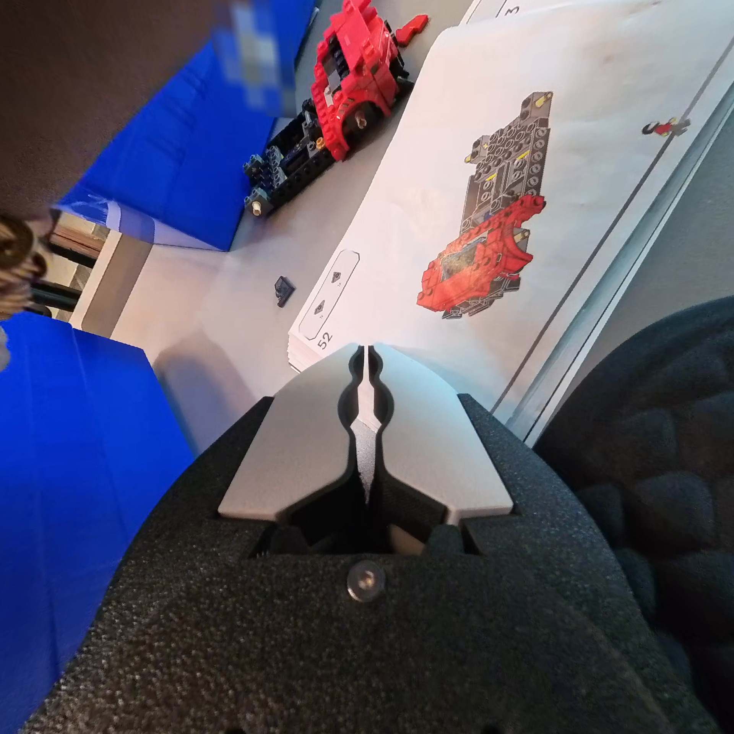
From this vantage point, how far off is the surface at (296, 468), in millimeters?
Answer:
73
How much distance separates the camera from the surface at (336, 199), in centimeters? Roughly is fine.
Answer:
19
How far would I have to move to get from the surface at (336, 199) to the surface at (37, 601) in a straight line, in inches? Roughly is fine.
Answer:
9
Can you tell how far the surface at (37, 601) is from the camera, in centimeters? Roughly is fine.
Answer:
10
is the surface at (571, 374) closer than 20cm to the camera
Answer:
Yes
